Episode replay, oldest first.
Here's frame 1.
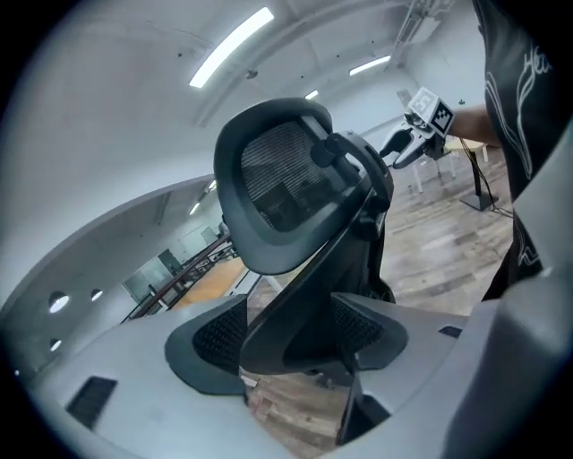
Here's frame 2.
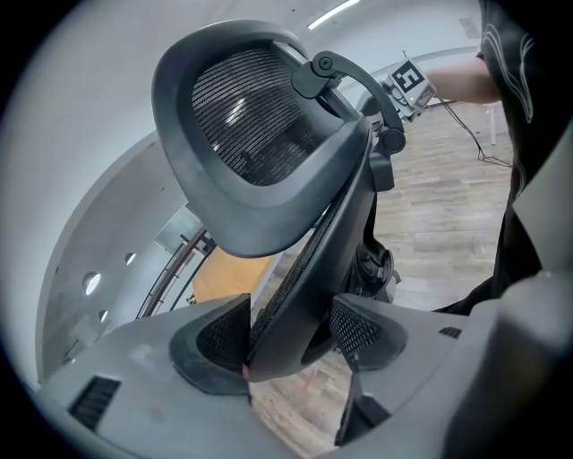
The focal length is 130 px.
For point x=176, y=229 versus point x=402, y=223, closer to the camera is point x=402, y=223.
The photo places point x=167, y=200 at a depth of 4.22 m.
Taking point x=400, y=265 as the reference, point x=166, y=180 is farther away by 2.83 m.
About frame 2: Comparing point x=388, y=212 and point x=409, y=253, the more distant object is point x=388, y=212.
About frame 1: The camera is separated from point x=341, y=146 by 0.14 m.
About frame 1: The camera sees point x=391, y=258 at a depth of 1.19 m.
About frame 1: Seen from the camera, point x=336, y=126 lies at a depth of 3.57 m.
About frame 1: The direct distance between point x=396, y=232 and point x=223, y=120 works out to 4.16 m.
